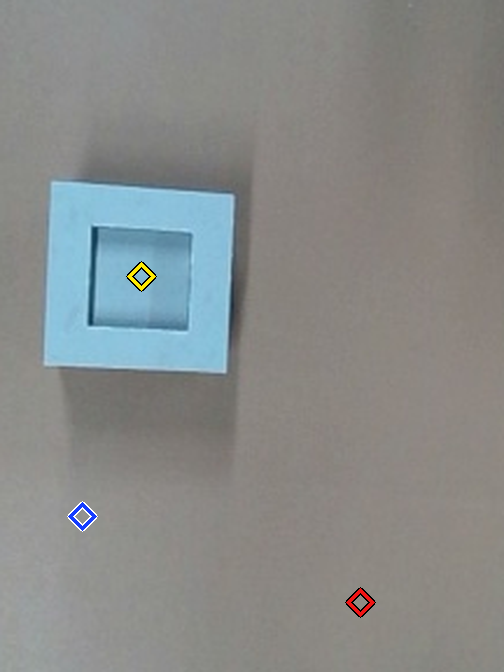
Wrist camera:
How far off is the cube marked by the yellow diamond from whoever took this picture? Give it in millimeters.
465mm.
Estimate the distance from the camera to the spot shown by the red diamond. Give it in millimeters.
544mm.
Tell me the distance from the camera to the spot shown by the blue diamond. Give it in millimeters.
523mm.
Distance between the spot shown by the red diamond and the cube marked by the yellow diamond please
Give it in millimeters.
243mm.
